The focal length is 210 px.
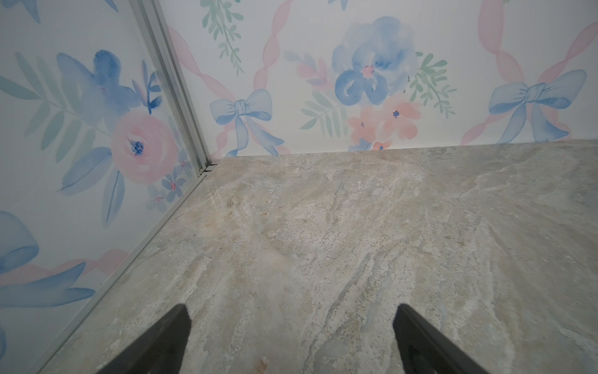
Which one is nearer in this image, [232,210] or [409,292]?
[409,292]

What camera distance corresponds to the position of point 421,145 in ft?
1.57

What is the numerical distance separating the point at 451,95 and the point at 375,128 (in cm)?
14.7

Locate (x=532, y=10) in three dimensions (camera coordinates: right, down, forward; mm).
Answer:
(376, -267, 361)

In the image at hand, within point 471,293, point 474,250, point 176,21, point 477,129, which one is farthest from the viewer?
point 477,129

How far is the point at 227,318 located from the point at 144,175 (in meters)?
0.31

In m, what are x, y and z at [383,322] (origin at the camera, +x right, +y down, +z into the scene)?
(0.074, 0.111, 0.188)

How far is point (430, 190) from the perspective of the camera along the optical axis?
0.33 m

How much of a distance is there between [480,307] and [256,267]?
0.717ft

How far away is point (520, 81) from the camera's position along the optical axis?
1.339ft

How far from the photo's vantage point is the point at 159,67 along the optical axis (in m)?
0.42

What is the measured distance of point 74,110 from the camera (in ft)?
0.92

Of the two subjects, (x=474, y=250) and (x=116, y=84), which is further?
(x=116, y=84)

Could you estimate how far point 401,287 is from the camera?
0.694 ft

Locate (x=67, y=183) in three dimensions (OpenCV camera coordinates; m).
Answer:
(-0.300, -0.005, 0.268)

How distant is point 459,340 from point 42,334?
0.43 metres

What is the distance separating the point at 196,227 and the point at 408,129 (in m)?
0.45

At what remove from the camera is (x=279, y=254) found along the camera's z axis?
26.0 cm

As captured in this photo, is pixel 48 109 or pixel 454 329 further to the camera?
pixel 48 109

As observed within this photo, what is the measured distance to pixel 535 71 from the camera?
39.9 cm

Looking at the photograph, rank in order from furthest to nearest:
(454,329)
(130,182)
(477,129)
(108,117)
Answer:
(477,129)
(130,182)
(108,117)
(454,329)

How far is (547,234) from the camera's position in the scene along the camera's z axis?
0.809 ft

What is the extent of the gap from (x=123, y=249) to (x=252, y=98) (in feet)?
1.16
